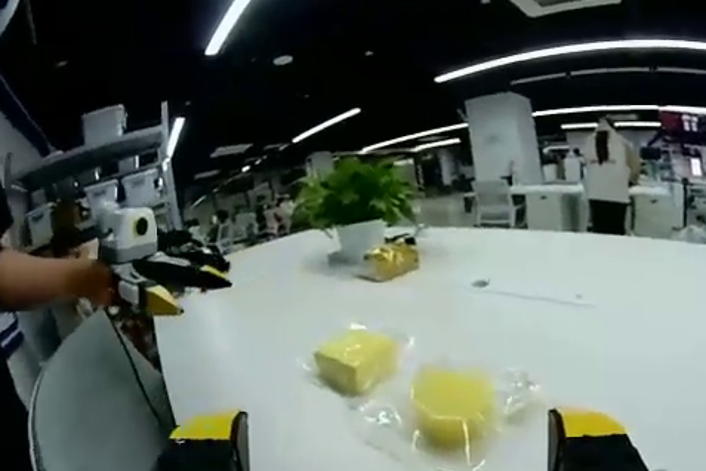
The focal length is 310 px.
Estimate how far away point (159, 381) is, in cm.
40.0
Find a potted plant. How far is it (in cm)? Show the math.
Location: (361, 197)
Endpoints: (323, 229), (395, 171)
Apparent span = sqrt((395 - 323)^2 + (229 - 171)^2) = 92 px
Actual span ≈ 28.1 cm
Depth = focal length * actual span / apparent span = 310 * 28.1 / 92 = 94.7 cm
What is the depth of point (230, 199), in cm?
489.4
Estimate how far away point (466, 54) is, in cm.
334.3
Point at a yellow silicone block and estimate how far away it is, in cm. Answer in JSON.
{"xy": [355, 360], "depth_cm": 35.2}
